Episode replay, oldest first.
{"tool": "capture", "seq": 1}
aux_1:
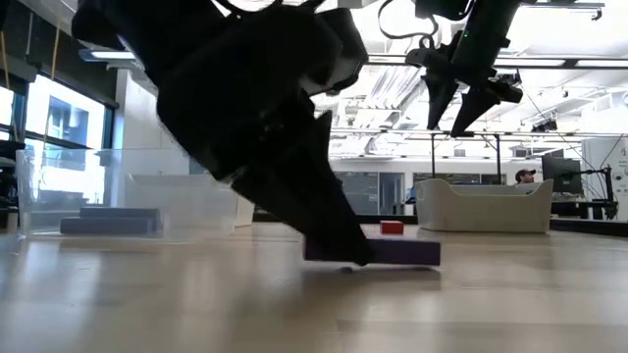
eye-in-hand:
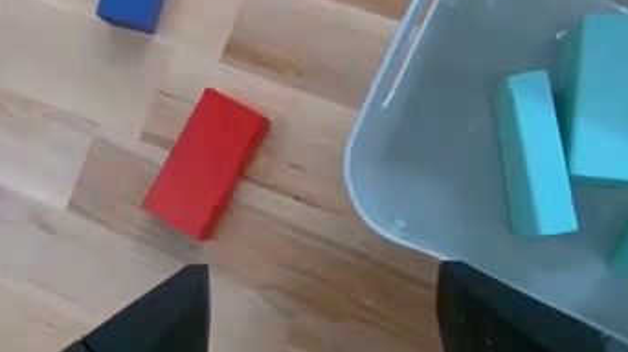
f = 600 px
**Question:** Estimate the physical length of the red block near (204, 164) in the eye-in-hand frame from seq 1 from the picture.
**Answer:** 2.4 in

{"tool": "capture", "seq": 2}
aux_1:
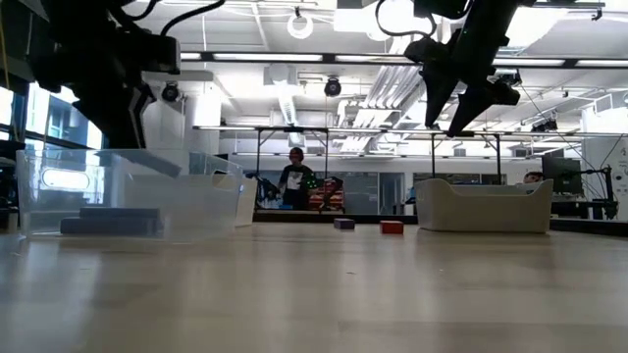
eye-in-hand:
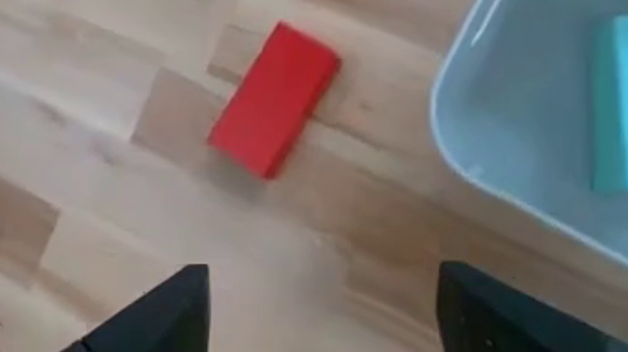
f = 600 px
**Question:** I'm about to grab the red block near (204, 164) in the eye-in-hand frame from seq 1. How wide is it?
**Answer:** 1.3 in

